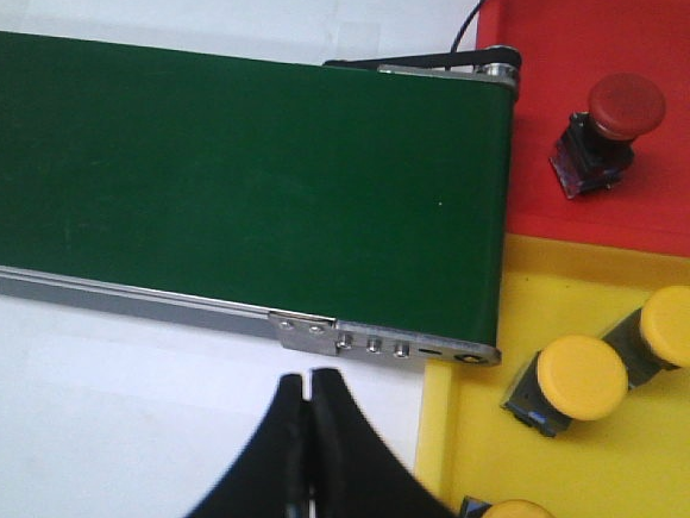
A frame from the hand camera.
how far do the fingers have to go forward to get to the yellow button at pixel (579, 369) 0.132 metres
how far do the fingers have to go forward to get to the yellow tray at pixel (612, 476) 0.156 metres
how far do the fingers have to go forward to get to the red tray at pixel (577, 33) 0.350 metres
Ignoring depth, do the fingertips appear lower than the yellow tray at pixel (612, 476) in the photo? no
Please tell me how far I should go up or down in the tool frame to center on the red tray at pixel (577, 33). 0.072 metres up
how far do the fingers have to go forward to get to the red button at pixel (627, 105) 0.221 metres
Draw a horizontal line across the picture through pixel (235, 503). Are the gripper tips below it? no
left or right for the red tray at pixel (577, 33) right
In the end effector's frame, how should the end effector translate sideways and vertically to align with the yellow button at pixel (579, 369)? 0.119 metres to the right / 0.068 metres down
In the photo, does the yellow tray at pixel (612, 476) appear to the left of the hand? no
